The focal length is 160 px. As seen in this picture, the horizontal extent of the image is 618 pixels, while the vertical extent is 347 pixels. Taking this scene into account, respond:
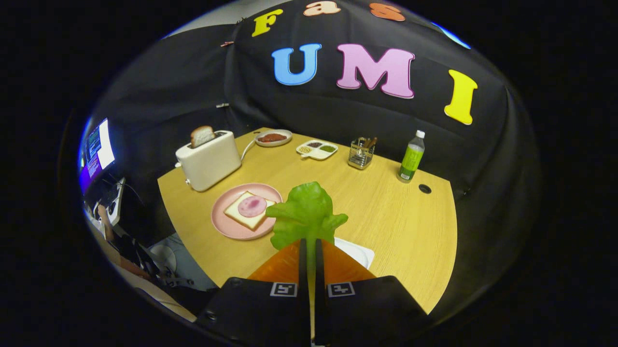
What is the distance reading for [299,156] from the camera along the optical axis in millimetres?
646

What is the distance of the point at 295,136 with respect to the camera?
839 millimetres

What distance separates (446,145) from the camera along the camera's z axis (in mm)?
507

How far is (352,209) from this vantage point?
0.40 meters

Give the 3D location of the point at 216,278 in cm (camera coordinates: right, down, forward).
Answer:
(-20.4, 23.9, 21.8)

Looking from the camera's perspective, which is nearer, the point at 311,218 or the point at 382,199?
the point at 311,218

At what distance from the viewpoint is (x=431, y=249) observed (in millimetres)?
270

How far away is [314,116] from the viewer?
785 millimetres

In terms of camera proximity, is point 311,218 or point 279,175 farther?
point 279,175

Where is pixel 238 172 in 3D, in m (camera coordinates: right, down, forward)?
(-0.282, -0.031, 0.549)

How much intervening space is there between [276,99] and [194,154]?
26.11 inches

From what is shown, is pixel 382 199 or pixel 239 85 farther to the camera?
pixel 239 85

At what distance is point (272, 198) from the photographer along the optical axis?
41.8cm

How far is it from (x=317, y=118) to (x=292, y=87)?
0.832ft

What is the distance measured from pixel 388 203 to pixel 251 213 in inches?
14.62

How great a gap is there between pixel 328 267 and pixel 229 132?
0.56 meters

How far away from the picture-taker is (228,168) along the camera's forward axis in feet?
1.69
